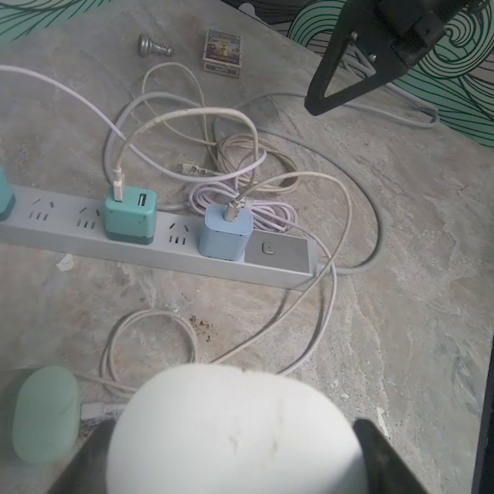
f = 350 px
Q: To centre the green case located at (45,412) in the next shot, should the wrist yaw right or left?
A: left
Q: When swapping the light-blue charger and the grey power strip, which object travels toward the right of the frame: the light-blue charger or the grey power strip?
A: the grey power strip
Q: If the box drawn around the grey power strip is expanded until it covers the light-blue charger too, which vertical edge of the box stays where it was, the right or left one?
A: left
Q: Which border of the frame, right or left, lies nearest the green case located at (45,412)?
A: left
